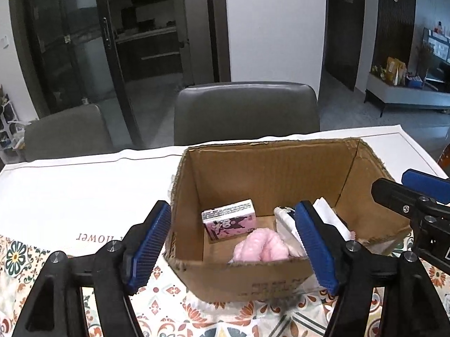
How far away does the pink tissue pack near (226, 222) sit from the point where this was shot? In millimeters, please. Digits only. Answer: 268
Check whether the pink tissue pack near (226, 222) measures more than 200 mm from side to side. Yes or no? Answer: no
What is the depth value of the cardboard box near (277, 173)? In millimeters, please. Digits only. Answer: 274
